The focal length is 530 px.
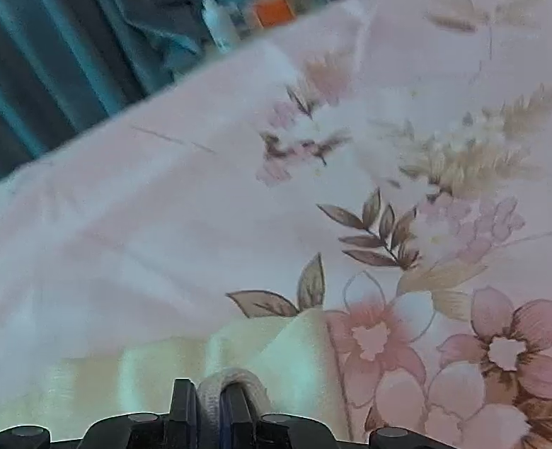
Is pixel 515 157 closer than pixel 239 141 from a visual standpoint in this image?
Yes

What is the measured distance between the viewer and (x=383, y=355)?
0.653 feet

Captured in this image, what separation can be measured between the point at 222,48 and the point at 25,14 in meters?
0.538

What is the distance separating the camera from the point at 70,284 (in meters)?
0.289

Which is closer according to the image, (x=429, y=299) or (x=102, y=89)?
(x=429, y=299)

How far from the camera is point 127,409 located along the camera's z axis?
0.214m

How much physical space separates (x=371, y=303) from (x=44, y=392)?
162 millimetres

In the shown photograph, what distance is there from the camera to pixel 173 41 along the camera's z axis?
4.342 feet

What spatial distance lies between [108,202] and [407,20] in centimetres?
24.0

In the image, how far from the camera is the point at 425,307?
0.205 meters

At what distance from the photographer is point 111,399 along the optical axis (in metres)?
0.220

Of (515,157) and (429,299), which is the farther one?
(515,157)

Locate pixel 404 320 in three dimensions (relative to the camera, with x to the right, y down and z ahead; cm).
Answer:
(5.2, 3.7, 20.5)

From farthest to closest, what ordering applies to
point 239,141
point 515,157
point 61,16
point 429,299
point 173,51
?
point 173,51, point 61,16, point 239,141, point 515,157, point 429,299

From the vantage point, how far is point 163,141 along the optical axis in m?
0.345

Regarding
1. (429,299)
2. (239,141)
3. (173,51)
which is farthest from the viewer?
(173,51)

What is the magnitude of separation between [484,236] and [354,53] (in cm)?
17.4

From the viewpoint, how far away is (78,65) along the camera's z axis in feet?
4.366

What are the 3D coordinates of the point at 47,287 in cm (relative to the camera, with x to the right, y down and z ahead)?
(-13.6, 3.6, 29.3)

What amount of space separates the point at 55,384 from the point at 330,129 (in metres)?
0.203

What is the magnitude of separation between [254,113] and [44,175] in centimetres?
16.8

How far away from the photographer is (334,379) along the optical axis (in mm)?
194

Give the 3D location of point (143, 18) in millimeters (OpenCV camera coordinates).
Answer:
(-333, -545, 1284)
